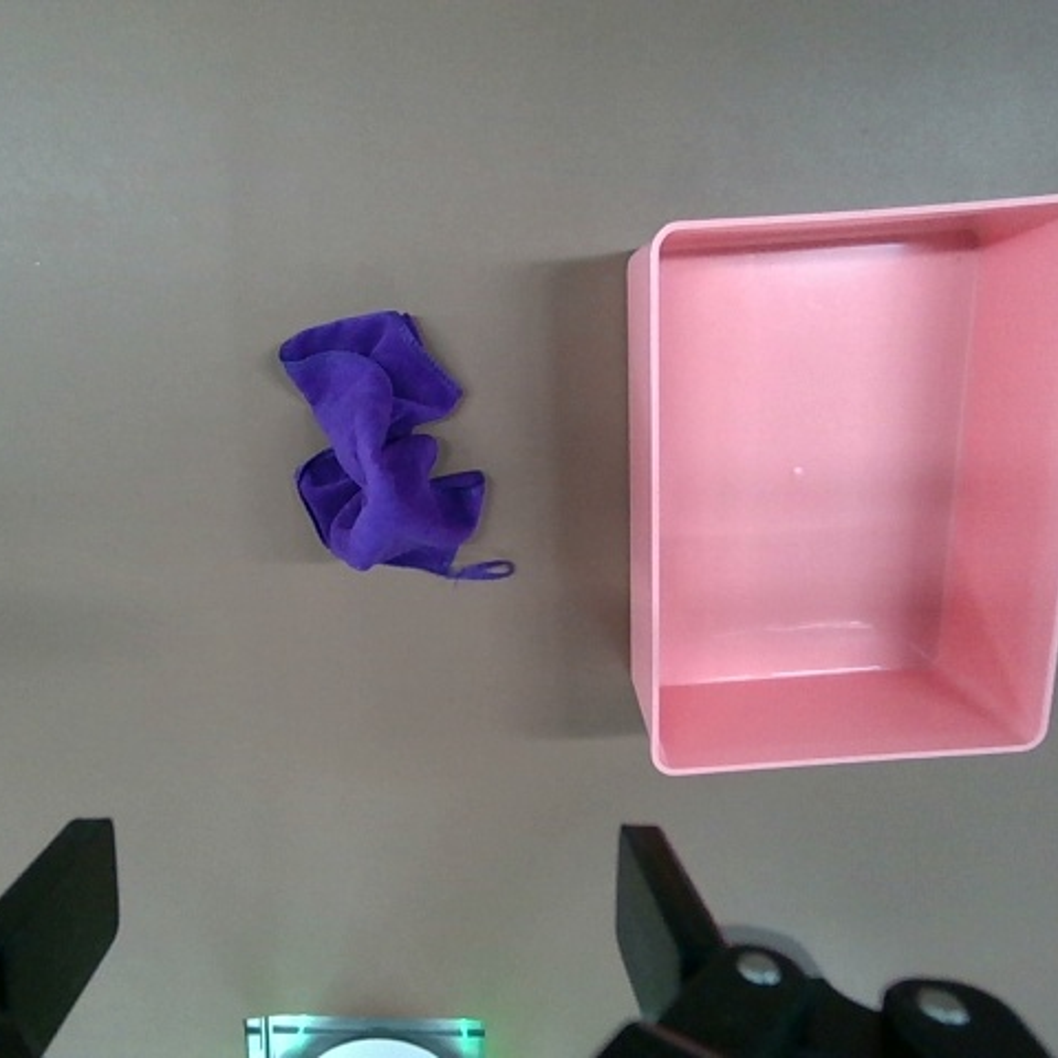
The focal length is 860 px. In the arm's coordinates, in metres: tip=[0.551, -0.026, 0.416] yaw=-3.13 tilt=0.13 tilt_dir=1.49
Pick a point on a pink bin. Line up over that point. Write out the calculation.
Pink bin: at (644, 486)
Where the gripper would land: (416, 477)
Offset right in the image ≈ 0.135 m
Offset up in the image ≈ -0.001 m
Image right, in the arm's axes = (cos(yaw), sin(yaw)) = (cos(-3.13), sin(-3.13)) = (-1.000, -0.012)
Image up, in the arm's axes = (-sin(yaw), cos(yaw)) = (0.012, -1.000)
Move = offset right · image right + offset up · image up = 0.135 · (-1.000, -0.012) + (-0.001) · (0.012, -1.000) = (-0.135, -0.001) m
Target = tip + move = (0.551, -0.026) + (-0.135, -0.001) = (0.416, -0.027) m
Distance to move = √((-0.135)² + (-0.001)²) = 0.135 m
Lined up already (within 0.02 m)? 0.135 ≥ 0.02, so no
